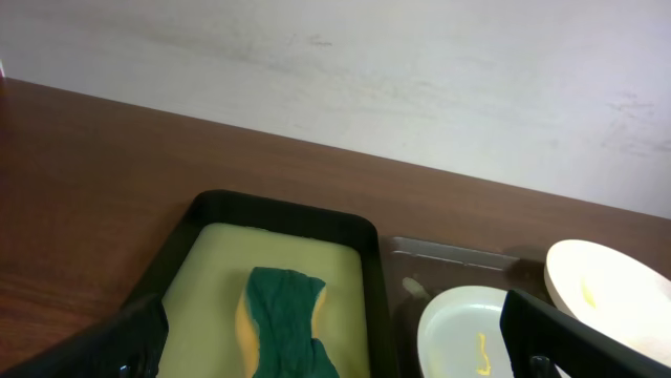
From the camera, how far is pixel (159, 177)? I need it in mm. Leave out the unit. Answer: 428
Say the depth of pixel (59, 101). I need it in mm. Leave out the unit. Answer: 543
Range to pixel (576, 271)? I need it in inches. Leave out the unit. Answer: 16.2
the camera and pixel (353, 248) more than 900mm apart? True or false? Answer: false
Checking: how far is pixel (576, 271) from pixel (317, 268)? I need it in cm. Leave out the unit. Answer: 31.8
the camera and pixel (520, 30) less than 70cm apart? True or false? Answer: true
